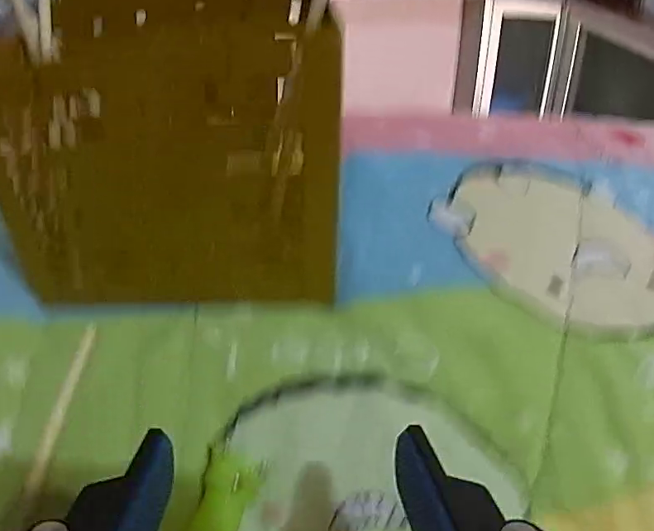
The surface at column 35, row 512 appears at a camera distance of 14.7 cm.
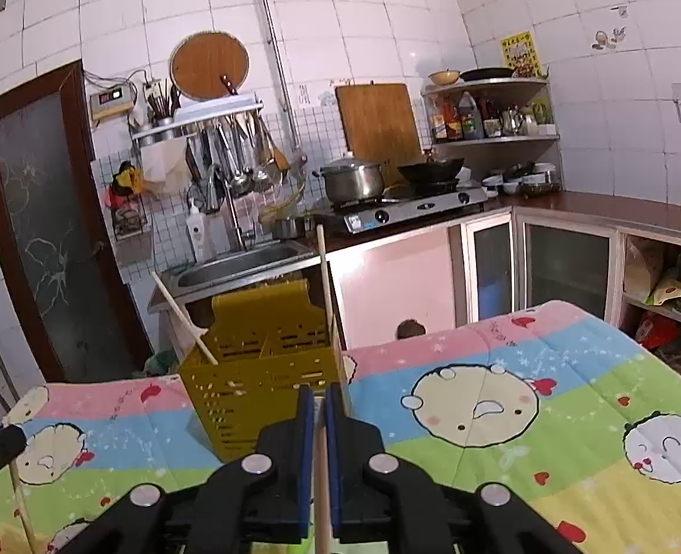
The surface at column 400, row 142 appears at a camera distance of 185.4 cm.
